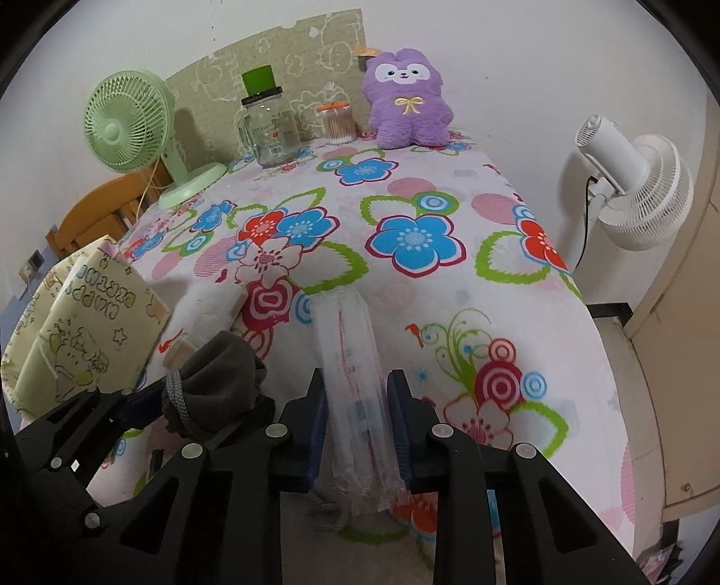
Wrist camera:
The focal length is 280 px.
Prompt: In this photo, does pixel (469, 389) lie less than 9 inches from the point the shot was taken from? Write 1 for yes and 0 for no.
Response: 1

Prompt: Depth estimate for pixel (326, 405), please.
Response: 106 millimeters

